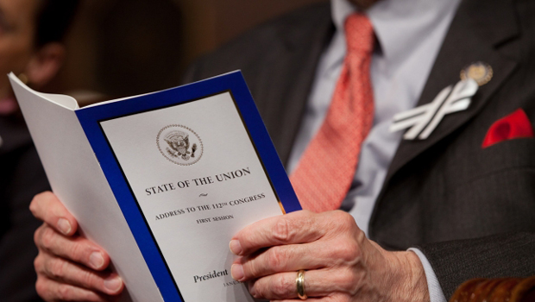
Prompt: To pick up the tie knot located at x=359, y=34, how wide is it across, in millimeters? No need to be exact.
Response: 33

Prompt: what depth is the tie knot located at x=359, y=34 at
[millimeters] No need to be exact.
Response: 850

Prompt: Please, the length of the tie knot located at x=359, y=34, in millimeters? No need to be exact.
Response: 46

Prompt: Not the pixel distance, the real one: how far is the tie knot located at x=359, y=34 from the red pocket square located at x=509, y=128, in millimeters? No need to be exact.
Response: 214

